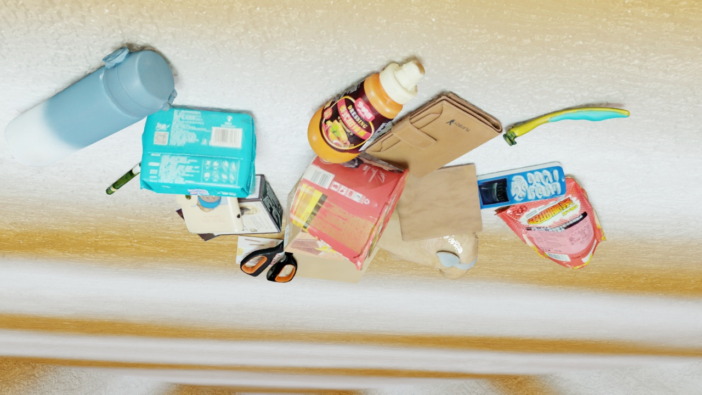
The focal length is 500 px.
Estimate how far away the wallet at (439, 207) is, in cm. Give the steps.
Endpoints: (396, 208), (479, 198)
Real size ≈ 11.6 cm
Apparent size = sqrt((479 - 396)^2 + (208 - 198)^2) = 84 px
Depth = focal length * real size / apparent size = 500 * 11.6 / 84 = 69.0 cm
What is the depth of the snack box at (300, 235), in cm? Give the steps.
Endpoints: (299, 179), (344, 259)
Real size ≈ 13.3 cm
Apparent size = sqrt((344 - 299)^2 + (259 - 179)^2) = 92 px
Depth = focal length * real size / apparent size = 500 * 13.3 / 92 = 72.3 cm
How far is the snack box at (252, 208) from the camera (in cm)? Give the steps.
Endpoints: (263, 175), (201, 238)
Real size ≈ 13.3 cm
Apparent size = sqrt((263 - 201)^2 + (238 - 175)^2) = 88 px
Depth = focal length * real size / apparent size = 500 * 13.3 / 88 = 75.6 cm
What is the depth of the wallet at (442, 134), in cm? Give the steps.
Endpoints: (365, 151), (502, 127)
Real size ≈ 16.6 cm
Apparent size = sqrt((502 - 365)^2 + (151 - 127)^2) = 139 px
Depth = focal length * real size / apparent size = 500 * 16.6 / 139 = 59.7 cm
